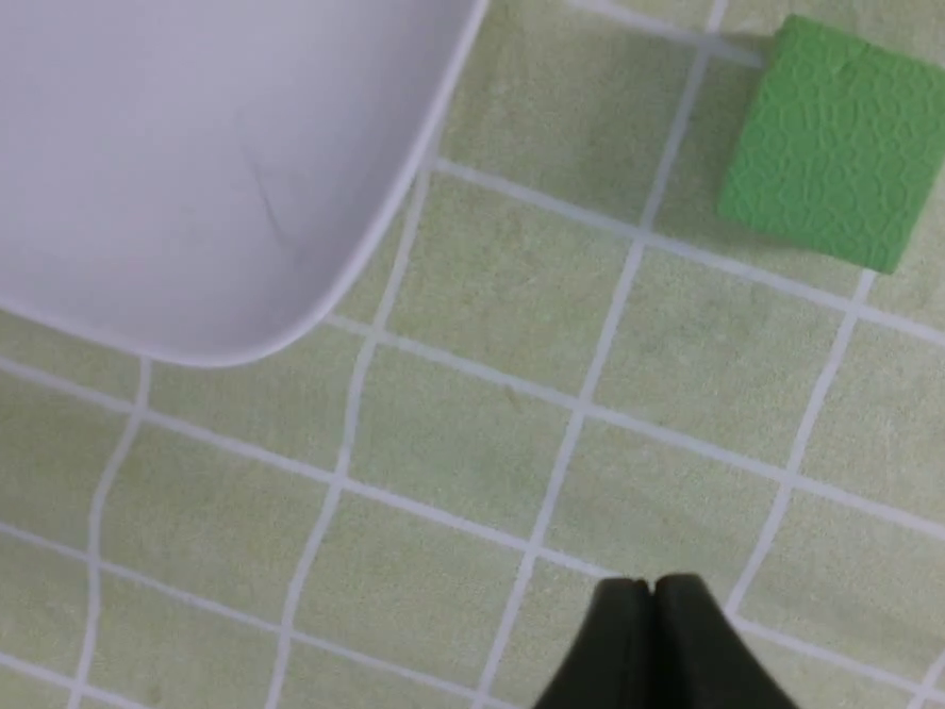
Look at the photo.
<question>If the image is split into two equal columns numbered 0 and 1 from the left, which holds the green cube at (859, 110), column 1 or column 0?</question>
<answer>column 1</answer>
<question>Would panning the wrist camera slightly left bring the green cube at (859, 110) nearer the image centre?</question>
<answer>no</answer>
